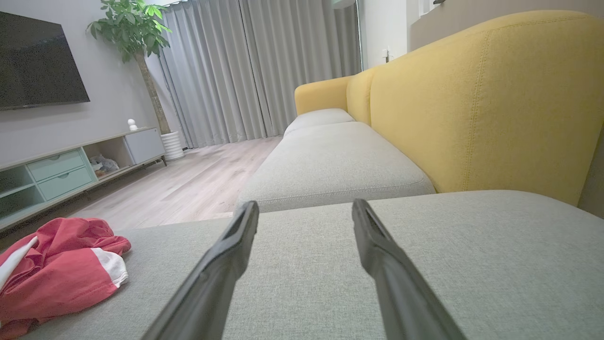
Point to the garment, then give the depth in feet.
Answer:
<56, 269>, 0.9 feet
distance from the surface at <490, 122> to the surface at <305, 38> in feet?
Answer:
10.9
